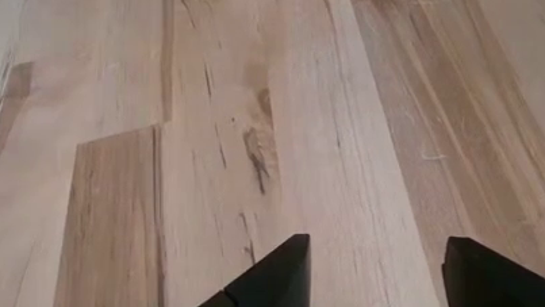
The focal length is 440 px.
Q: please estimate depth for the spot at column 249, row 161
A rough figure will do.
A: Approx. 0.18 meters
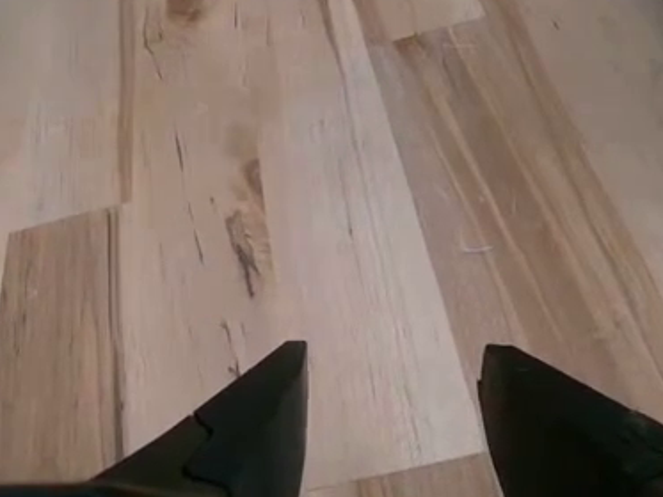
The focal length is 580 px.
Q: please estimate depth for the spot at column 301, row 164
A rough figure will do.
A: Approx. 0.19 meters
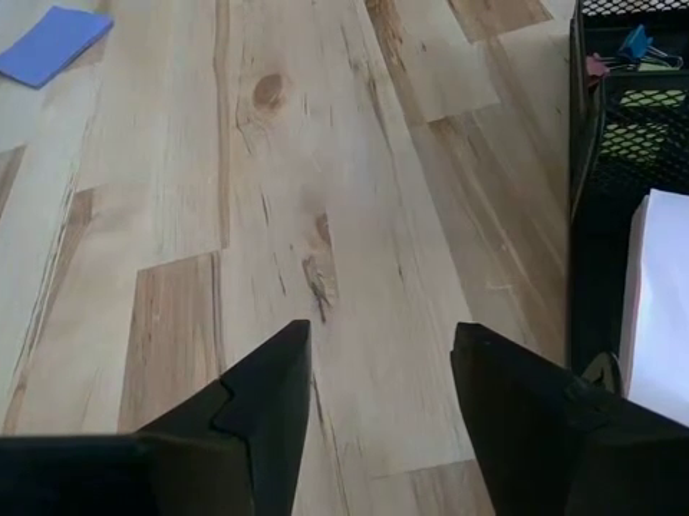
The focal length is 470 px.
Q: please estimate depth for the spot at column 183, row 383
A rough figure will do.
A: Approx. 0.17 meters
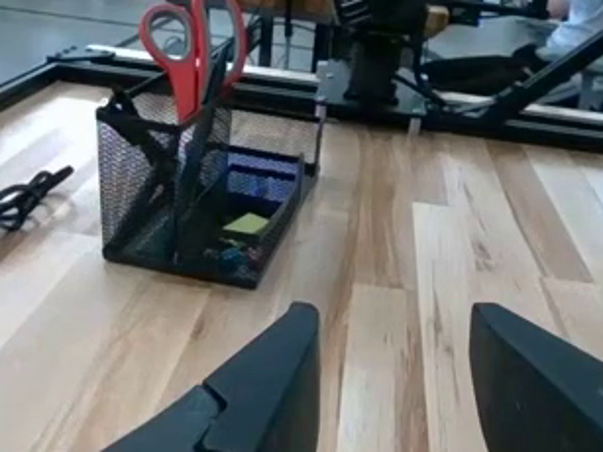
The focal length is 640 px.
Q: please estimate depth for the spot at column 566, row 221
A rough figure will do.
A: Approx. 0.53 meters
